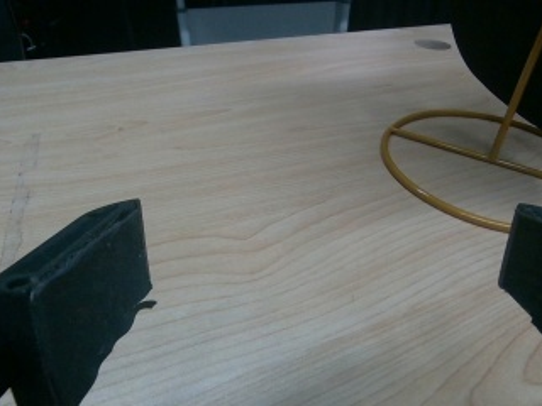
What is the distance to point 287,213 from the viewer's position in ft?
0.728

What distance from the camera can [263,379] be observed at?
0.146 meters

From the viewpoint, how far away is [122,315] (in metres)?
0.081

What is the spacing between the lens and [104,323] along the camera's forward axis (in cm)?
7.4

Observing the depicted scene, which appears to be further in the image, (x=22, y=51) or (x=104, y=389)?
(x=22, y=51)

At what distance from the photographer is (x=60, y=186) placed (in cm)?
24.6

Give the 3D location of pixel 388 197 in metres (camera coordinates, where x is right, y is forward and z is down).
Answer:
(0.076, 0.234, -0.004)

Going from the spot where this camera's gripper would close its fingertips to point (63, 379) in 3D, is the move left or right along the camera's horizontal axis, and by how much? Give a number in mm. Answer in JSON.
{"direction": "left", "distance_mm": 50}

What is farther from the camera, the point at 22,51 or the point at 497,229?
the point at 22,51

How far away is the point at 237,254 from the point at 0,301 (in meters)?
0.143

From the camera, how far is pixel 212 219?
0.719ft

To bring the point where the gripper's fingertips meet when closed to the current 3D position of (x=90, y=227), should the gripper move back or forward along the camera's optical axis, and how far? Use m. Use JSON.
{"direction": "back", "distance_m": 0.036}

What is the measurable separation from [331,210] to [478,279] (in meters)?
0.088

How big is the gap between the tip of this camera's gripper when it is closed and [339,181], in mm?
139

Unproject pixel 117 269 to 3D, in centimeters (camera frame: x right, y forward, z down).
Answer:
(-3.2, 7.9, 1.4)

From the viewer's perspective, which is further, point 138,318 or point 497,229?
point 497,229

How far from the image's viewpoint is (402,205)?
227mm

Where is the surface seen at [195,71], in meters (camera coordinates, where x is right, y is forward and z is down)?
(-0.082, 0.405, -0.143)

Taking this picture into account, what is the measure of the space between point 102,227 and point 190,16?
5.644 ft

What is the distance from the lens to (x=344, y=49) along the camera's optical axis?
1.540 ft

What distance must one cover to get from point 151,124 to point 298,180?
14.3 cm

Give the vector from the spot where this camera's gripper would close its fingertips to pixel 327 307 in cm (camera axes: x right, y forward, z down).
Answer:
(1.1, 5.8, 4.1)

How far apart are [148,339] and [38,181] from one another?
15.4 centimetres

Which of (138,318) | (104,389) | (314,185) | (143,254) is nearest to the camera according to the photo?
(143,254)

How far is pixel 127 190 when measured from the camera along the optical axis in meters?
0.242

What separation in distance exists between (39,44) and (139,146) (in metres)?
1.716

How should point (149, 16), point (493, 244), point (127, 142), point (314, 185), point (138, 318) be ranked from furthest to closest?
point (149, 16)
point (127, 142)
point (314, 185)
point (493, 244)
point (138, 318)
